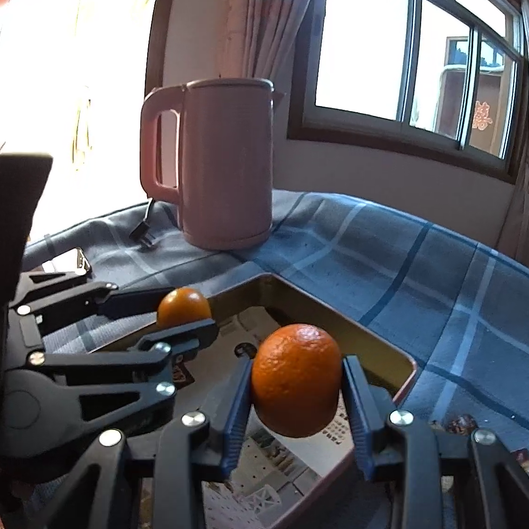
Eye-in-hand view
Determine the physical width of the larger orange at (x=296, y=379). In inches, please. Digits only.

1.3

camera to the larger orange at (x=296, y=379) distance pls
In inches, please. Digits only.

3.8

